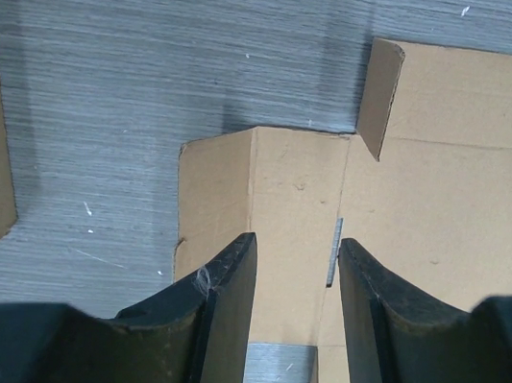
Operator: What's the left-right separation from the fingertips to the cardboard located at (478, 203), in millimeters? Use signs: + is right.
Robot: +131
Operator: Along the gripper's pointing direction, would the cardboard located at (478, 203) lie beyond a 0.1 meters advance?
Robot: no
